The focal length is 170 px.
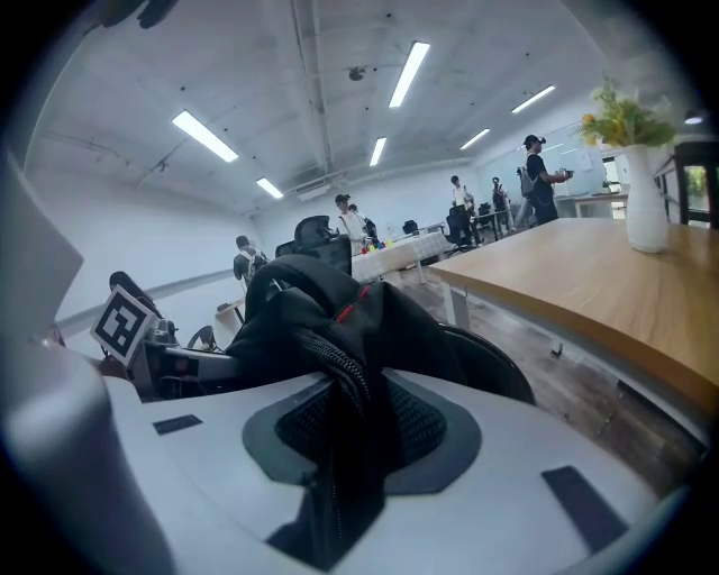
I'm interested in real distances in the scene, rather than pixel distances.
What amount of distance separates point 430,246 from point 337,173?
4.041m

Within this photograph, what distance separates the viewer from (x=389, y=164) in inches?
181.54

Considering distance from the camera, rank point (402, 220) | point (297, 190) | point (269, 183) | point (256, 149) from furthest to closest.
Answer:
point (402, 220) → point (297, 190) → point (269, 183) → point (256, 149)

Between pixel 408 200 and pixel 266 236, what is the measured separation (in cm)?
471.3

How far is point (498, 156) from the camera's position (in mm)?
3687

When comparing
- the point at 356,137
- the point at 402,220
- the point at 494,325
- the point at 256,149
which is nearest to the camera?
the point at 494,325

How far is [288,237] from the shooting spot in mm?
4998

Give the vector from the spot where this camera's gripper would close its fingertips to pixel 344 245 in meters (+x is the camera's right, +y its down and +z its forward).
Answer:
(-0.113, -0.349, 1.102)

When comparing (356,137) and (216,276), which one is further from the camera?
(356,137)

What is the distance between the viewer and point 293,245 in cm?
148.6

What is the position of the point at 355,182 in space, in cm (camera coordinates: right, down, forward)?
(-16.4, -321.1, 477.8)

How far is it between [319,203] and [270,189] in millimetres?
1858

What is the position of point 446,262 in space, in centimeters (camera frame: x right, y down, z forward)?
(26.5, -7.4, 49.1)

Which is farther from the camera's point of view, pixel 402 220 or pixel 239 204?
pixel 402 220

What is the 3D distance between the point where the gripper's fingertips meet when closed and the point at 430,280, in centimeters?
274.4

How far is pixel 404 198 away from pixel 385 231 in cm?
131.1

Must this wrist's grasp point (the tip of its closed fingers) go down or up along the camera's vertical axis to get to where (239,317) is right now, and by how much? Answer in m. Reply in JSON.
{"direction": "down", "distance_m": 0.579}

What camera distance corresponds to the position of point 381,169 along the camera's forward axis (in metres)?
4.632

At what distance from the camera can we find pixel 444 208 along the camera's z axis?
508.3 cm

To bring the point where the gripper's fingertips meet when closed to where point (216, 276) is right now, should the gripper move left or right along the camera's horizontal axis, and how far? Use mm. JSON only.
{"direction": "left", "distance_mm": 2962}

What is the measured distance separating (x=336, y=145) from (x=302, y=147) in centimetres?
106.5

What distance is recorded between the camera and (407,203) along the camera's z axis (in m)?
5.079

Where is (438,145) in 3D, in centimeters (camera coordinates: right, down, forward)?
(261.3, -473.3, 443.6)

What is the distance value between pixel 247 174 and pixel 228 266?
2159 mm

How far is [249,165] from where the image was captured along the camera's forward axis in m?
2.788

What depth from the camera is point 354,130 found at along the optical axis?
325.9 centimetres

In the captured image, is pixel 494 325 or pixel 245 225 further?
pixel 245 225
